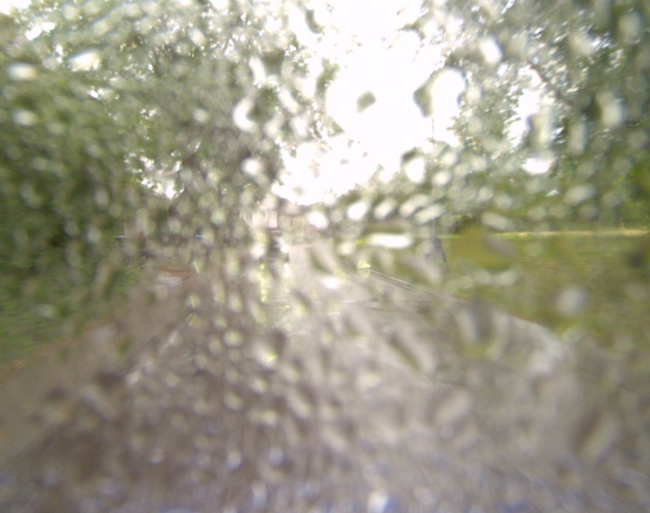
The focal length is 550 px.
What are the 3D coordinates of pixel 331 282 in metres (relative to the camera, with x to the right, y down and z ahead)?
(0.11, 0.88, 18.79)

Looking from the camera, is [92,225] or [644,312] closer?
[644,312]

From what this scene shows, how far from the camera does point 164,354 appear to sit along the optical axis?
25.5ft

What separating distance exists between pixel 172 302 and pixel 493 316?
7.42 meters

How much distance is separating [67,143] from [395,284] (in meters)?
13.2

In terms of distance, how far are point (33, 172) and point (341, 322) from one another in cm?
589

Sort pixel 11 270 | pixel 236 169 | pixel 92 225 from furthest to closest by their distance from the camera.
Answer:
pixel 236 169 → pixel 92 225 → pixel 11 270

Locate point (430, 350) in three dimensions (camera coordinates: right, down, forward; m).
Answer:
(1.46, 1.35, 8.24)

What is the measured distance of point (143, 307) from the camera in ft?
38.5

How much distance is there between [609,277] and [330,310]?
20.4 feet

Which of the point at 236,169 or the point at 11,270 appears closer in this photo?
the point at 11,270

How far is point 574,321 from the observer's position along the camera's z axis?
10497mm

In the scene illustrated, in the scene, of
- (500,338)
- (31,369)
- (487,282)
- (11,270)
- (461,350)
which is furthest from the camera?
(487,282)

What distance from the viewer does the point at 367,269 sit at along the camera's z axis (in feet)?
85.3

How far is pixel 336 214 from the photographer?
5480 centimetres

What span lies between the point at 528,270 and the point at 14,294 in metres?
13.3

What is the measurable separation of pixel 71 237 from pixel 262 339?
4.04m

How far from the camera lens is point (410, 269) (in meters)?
23.3

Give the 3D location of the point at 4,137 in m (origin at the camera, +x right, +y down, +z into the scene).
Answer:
(-3.61, -1.33, 5.85)

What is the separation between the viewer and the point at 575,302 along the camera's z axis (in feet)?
38.2

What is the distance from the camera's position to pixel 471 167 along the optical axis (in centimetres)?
2331

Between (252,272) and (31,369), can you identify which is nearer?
(31,369)

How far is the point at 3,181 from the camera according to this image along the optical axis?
22.9 feet
